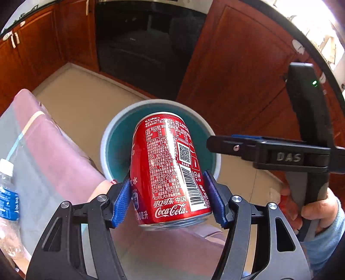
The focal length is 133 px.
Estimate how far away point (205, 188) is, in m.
0.10
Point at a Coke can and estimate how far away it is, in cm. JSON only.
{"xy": [170, 172], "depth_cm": 8.7}
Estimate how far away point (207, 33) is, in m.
0.33
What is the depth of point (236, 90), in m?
0.46
